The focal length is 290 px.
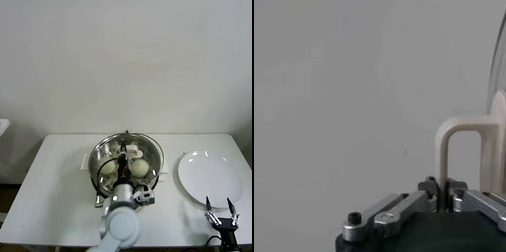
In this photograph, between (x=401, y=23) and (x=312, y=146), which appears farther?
(x=312, y=146)

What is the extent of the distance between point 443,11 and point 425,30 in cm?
4.7

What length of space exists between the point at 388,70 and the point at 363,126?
0.115m

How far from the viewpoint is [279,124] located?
1.857ft

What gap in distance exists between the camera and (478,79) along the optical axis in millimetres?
520

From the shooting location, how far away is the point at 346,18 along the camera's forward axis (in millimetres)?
528

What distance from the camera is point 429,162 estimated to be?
1.806ft

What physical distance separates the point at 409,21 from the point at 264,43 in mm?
265

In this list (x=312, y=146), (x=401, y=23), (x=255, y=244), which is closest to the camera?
(x=401, y=23)

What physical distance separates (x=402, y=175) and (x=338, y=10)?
32.6cm

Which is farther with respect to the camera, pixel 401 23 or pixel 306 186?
pixel 306 186

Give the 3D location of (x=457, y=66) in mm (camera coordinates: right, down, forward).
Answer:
(144, -111, 521)

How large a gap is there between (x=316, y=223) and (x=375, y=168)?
0.160 m

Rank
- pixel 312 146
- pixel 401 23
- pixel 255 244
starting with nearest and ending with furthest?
1. pixel 401 23
2. pixel 312 146
3. pixel 255 244

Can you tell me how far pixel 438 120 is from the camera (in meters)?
0.537

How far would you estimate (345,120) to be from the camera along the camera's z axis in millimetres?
553

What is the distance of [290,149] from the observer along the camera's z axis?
570 millimetres

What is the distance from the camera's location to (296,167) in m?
0.573

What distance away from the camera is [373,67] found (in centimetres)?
53.5

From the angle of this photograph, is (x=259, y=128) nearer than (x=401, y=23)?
No

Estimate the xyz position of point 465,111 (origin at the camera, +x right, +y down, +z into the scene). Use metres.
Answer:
(0.163, -0.027, 0.530)

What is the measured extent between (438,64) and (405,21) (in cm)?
9.8

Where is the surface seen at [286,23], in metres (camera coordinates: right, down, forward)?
(-0.166, -0.184, 0.541)
